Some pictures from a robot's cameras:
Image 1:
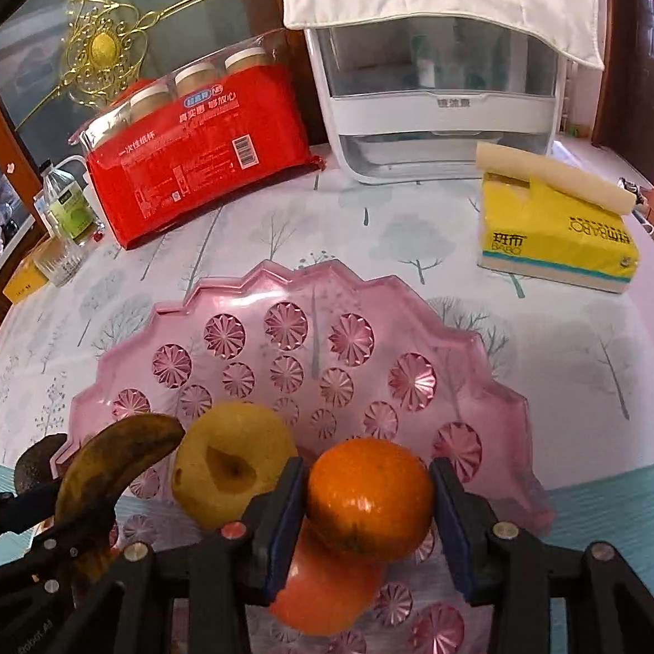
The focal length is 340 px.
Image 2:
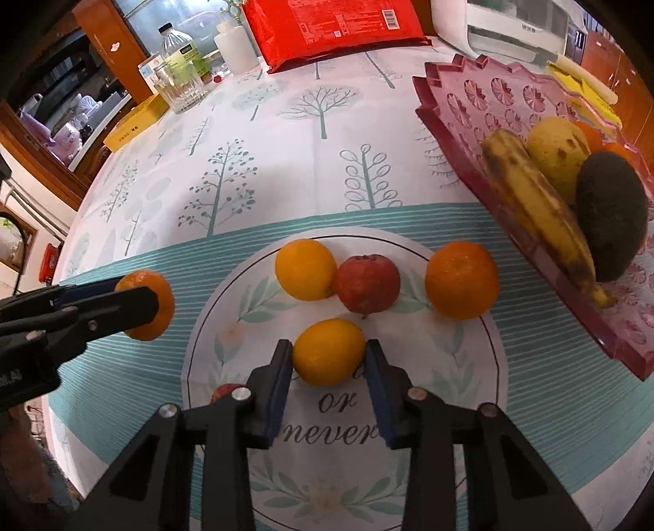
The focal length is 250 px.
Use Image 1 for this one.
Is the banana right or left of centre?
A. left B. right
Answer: A.
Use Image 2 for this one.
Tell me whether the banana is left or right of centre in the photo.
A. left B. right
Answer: B.
